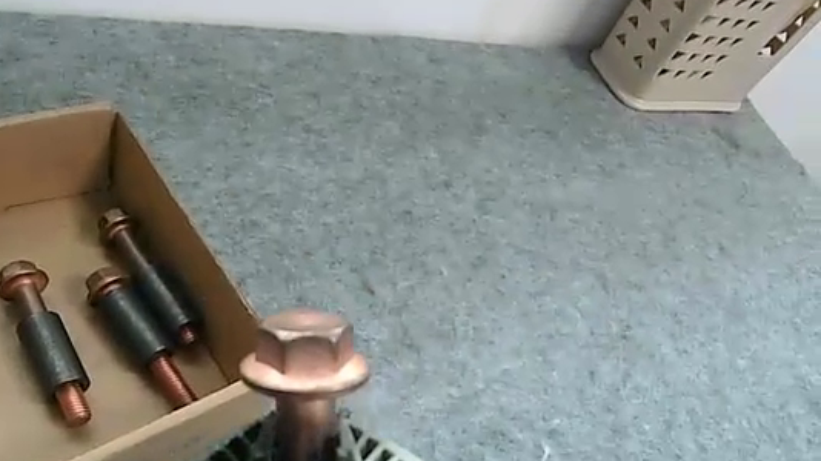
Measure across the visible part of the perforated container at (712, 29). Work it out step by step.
Actual size ~ 14.1 cm
Edge pixels: (608, 35), (803, 35)
Size in pixels = 803 - 608 = 195 px
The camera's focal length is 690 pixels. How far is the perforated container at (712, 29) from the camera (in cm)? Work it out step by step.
Depth = focal length * actual size / size in pixels = 690 * 14.1 / 195 = 49.9 cm
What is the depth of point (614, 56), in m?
0.540
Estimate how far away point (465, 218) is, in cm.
41.9
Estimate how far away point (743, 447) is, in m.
0.389
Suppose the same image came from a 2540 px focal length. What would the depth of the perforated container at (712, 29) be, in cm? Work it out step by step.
Depth = focal length * actual size / size in pixels = 2540 * 14.1 / 195 = 183.7 cm
